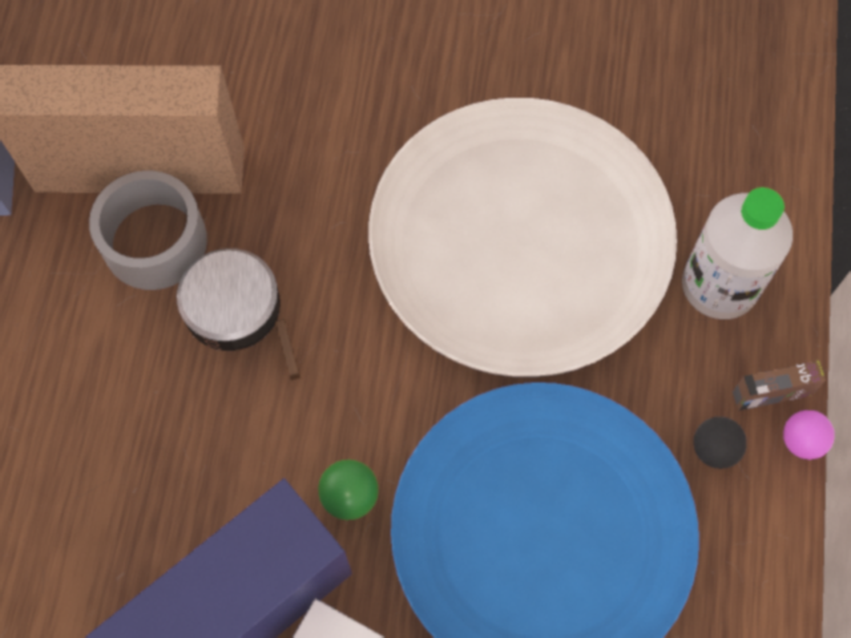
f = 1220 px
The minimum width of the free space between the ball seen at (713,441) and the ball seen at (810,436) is 33 millimetres.
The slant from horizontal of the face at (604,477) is 0°.
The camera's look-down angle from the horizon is 68°.
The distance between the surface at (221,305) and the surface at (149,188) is 134 millimetres.
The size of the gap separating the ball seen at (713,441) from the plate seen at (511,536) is 21 millimetres.
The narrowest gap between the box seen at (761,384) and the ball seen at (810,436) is 17 millimetres.
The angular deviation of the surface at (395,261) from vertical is 67°.
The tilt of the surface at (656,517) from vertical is 64°.
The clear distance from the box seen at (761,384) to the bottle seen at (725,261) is 64 millimetres.
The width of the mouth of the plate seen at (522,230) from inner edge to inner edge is 264 millimetres.
